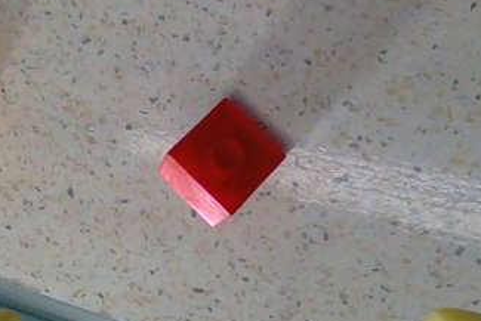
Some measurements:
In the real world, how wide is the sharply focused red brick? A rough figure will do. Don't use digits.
Four centimetres
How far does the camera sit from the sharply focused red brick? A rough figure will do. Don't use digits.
Twenty-one centimetres
